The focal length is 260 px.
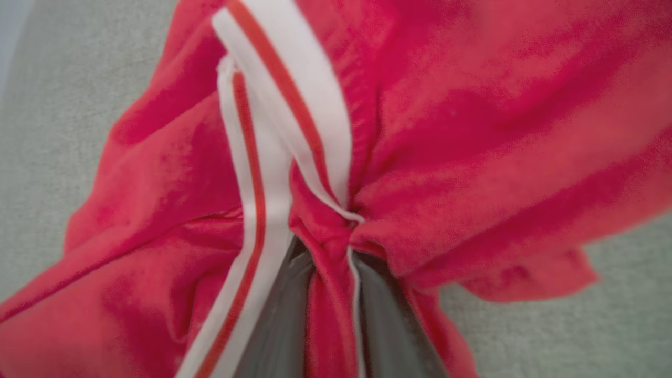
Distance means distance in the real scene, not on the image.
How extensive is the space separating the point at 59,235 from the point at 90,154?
0.157ft

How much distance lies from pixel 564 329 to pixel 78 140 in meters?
0.251

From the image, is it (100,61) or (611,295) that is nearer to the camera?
(611,295)

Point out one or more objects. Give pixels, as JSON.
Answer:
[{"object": "garment", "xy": [451, 120]}]

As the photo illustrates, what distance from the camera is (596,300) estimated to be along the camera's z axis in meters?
0.083

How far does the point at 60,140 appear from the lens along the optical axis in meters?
0.153

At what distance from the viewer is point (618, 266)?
83 millimetres

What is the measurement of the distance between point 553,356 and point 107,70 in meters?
0.261

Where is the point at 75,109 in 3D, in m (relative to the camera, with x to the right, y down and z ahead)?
(-0.162, -0.046, 0.154)

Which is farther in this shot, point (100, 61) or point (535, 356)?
point (100, 61)

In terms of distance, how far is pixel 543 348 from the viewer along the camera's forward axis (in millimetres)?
84

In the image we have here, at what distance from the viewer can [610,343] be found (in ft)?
0.261

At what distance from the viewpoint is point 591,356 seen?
0.080 meters

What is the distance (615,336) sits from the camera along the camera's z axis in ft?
0.262

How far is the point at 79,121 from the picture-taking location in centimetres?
15.1

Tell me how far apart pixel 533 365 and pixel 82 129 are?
0.247m

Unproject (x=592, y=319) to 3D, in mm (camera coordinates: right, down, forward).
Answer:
(88, 47, 82)
